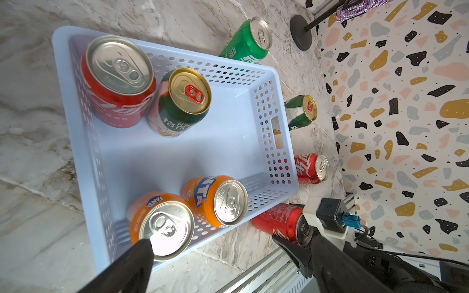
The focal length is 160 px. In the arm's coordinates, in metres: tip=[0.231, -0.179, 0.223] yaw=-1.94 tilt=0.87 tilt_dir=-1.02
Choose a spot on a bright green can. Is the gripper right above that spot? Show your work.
Bright green can: pixel (248, 46)
Where the gripper would land: (177, 218)
Gap right in the image ≈ 0.107 m
Gap up in the image ≈ 0.250 m
Image right, in the arm's axes = (cos(yaw), sin(yaw)) = (cos(-1.94), sin(-1.94)) = (-0.361, -0.933)
Image up, in the arm's axes = (-sin(yaw), cos(yaw)) = (0.933, -0.361)
Move = gap right * image right + gap up * image up = 0.107 * (-0.361, -0.933) + 0.250 * (0.933, -0.361) = (0.195, -0.190) m
Goal = tip + move = (0.231, -0.179) + (0.195, -0.190) = (0.426, -0.369) m
Length of the move = sqrt(0.195^2 + (-0.190)^2) = 0.272 m
Lined up (within 0.02 m)? 0.272 >= 0.02, so no
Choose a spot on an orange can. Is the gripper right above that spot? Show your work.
Orange can: pixel (215, 195)
Where the gripper would land: (177, 218)
Gap right in the image ≈ 0.045 m
Gap up in the image ≈ 0.020 m
Image right, in the arm's axes = (cos(yaw), sin(yaw)) = (cos(-1.94), sin(-1.94)) = (-0.361, -0.933)
Image up, in the arm's axes = (-sin(yaw), cos(yaw)) = (0.933, -0.361)
Move = gap right * image right + gap up * image up = 0.045 * (-0.361, -0.933) + 0.020 * (0.933, -0.361) = (0.002, -0.049) m
Goal = tip + move = (0.231, -0.179) + (0.002, -0.049) = (0.233, -0.228) m
Length of the move = sqrt(0.002^2 + (-0.049)^2) = 0.049 m
Lined up (within 0.02 m)? 0.049 >= 0.02, so no
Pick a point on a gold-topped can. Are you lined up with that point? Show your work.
Gold-topped can: pixel (179, 107)
Where the gripper would land: (177, 218)
Gap right in the image ≈ -0.005 m
Gap up in the image ≈ 0.114 m
Image right, in the arm's axes = (cos(yaw), sin(yaw)) = (cos(-1.94), sin(-1.94)) = (-0.361, -0.933)
Image up, in the arm's axes = (-sin(yaw), cos(yaw)) = (0.933, -0.361)
Move = gap right * image right + gap up * image up = -0.005 * (-0.361, -0.933) + 0.114 * (0.933, -0.361) = (0.108, -0.036) m
Goal = tip + move = (0.231, -0.179) + (0.108, -0.036) = (0.339, -0.215) m
Length of the move = sqrt(0.108^2 + (-0.036)^2) = 0.114 m
Lined up (within 0.02 m)? 0.114 >= 0.02, so no
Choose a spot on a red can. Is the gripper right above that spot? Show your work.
Red can: pixel (284, 222)
Where the gripper would land: (177, 218)
Gap right in the image ≈ 0.204 m
Gap up in the image ≈ -0.031 m
Image right, in the arm's axes = (cos(yaw), sin(yaw)) = (cos(-1.94), sin(-1.94)) = (-0.361, -0.933)
Image up, in the arm's axes = (-sin(yaw), cos(yaw)) = (0.933, -0.361)
Move = gap right * image right + gap up * image up = 0.204 * (-0.361, -0.933) + (-0.031) * (0.933, -0.361) = (-0.103, -0.179) m
Goal = tip + move = (0.231, -0.179) + (-0.103, -0.179) = (0.128, -0.358) m
Length of the move = sqrt((-0.103)^2 + (-0.179)^2) = 0.207 m
Lined up (within 0.02 m)? 0.207 >= 0.02, so no
